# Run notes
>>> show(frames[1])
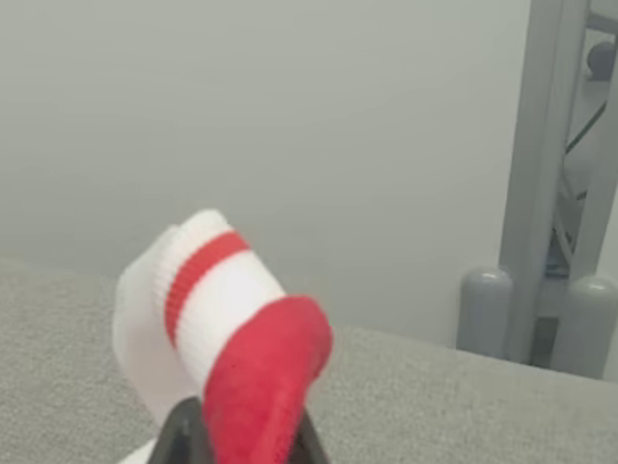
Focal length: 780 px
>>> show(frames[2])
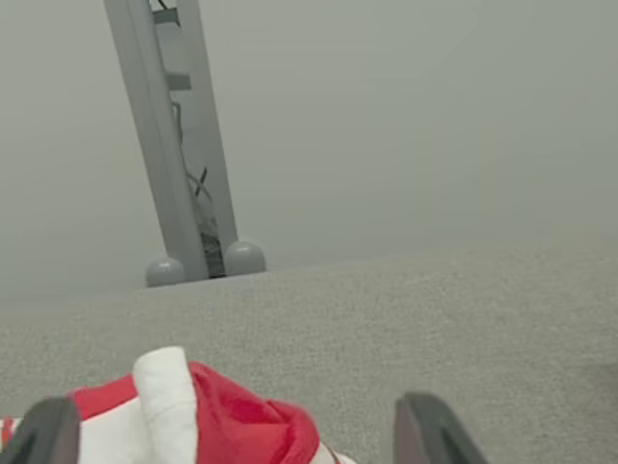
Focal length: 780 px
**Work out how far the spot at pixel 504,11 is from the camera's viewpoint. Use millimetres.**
691 millimeters.

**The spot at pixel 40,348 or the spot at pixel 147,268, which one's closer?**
The spot at pixel 40,348.

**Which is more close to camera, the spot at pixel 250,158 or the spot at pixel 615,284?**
The spot at pixel 615,284.

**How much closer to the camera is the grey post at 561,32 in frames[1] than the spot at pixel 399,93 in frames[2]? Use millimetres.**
172 millimeters.

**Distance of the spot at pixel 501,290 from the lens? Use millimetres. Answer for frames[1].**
636 millimeters.

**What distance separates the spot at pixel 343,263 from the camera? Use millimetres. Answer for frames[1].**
677 millimeters.

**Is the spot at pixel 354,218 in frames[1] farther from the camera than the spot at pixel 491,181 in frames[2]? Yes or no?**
No.

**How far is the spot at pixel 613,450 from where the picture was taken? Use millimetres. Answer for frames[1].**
298 millimeters.

